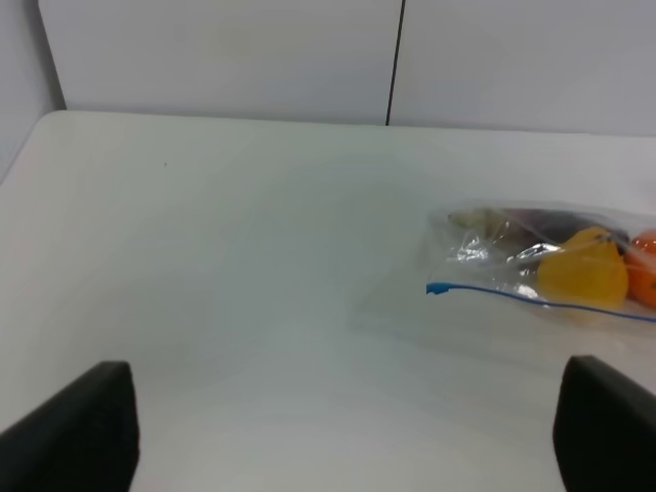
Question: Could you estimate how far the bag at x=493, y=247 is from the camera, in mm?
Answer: roughly 594 mm

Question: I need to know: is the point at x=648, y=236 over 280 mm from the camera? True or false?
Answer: true

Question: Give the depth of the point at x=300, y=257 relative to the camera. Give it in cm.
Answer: roughly 58 cm

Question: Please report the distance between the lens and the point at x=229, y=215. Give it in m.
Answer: roughly 0.62 m

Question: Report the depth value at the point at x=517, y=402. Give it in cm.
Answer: roughly 47 cm

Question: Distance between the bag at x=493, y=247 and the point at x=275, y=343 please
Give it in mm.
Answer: roughly 233 mm

